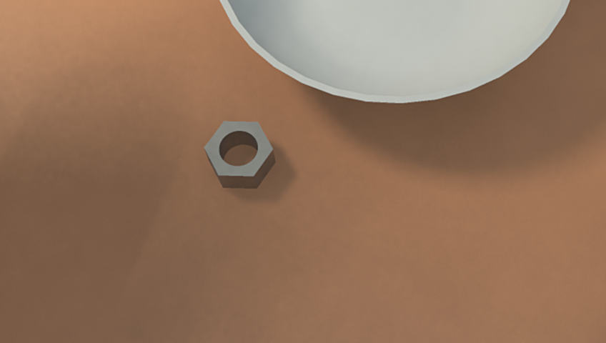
**Depth estimate for point 322,61, please. A rough figure will do.**
It's about 39 centimetres away.

**I want to know how far the nut at 235,138 is from the camera. A rough figure will do.**
Somewhere near 38 centimetres.

**How far away does point 13,203 sit from the point where this was shot? A rough figure will do.**
Approximately 38 centimetres.

**distance camera point 196,109
A rough figure will do.**
40 centimetres.

**I want to know how far point 565,254 is from the camera. A rough figure will do.**
The depth is 36 centimetres.

**Could you estimate how far point 319,41 is from the camera? A rough figure will do.**
Its depth is about 40 centimetres.

**If I drew a straight line from the nut at 235,138 to point 322,61, how long would it be? A rough figure will do.**
The distance is about 5 centimetres.

**How far back from the lens is point 234,176? A rough figure will do.**
Roughly 37 centimetres from the viewpoint.

